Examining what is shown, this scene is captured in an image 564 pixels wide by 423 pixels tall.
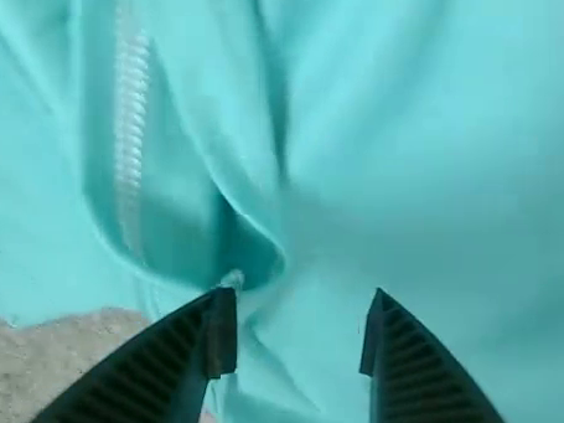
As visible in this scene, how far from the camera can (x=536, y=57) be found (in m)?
0.137

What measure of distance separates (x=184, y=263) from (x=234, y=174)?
30mm

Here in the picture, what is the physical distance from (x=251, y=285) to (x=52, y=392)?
102 mm

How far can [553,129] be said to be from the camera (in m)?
0.146

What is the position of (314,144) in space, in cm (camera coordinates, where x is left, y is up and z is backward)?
(-0.9, 1.8, -14.8)

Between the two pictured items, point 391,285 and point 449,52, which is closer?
point 449,52

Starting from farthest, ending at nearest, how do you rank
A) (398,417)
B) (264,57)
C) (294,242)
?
(294,242) > (264,57) > (398,417)

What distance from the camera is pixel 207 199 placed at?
144 mm

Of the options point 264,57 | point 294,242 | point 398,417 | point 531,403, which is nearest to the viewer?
point 398,417

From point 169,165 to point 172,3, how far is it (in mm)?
39

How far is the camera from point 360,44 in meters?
0.134

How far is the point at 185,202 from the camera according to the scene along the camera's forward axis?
0.474 ft

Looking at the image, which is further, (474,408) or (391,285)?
(391,285)

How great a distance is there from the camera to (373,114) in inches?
5.67

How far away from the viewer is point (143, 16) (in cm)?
12.3

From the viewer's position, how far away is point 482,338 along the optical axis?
0.178m

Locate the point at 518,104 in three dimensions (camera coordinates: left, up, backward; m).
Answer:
(-0.060, 0.027, -0.143)

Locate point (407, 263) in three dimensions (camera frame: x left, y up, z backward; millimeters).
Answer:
(-37, -15, -166)

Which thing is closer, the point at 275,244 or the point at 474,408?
the point at 474,408

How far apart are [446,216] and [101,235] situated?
0.313 ft

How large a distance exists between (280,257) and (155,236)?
3.4 centimetres

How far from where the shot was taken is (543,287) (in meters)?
0.169

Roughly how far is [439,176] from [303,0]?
0.195 feet
